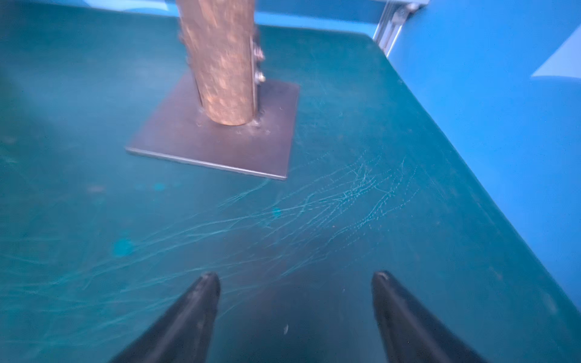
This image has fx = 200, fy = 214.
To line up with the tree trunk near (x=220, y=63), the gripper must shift left.
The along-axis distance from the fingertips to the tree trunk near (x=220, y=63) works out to 5in.
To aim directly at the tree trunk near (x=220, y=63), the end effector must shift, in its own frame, up.
